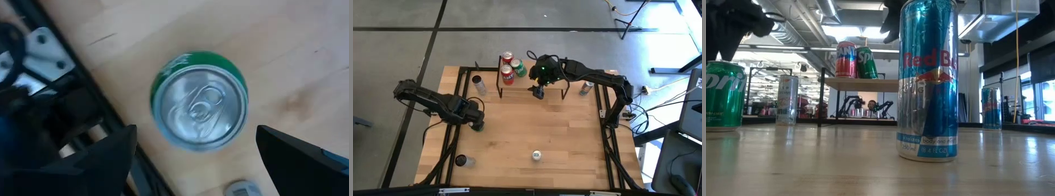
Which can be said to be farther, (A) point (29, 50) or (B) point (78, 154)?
(A) point (29, 50)

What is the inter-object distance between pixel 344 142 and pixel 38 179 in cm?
34.4

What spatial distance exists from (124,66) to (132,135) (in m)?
0.149

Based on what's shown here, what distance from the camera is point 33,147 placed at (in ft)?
0.374

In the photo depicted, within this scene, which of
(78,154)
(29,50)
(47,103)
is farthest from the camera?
(29,50)

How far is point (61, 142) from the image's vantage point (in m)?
0.168

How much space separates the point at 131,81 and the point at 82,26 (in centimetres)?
8.3

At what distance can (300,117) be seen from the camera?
0.791ft

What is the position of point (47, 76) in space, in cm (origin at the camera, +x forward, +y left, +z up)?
(20.9, 14.3, 2.4)

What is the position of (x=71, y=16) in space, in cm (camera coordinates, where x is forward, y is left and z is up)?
(21.1, 11.7, 9.3)

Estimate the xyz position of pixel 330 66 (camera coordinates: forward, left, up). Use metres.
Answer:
(0.216, -0.189, 0.038)

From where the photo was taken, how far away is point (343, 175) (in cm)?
5.4

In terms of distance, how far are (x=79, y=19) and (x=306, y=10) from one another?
0.254 meters

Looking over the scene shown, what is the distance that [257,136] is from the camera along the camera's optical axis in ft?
0.344

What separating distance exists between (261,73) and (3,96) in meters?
0.241

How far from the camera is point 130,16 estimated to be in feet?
0.683

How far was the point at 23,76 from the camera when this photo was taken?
207 mm

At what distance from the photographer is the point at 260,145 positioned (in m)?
0.100

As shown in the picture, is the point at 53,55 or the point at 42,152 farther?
the point at 53,55

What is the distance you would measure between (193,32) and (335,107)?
210 millimetres

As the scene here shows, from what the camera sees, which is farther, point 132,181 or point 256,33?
point 132,181

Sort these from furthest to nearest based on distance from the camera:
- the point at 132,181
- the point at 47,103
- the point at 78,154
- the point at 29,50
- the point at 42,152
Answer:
the point at 132,181 > the point at 29,50 > the point at 47,103 > the point at 42,152 > the point at 78,154

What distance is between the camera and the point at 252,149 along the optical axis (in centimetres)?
26.1
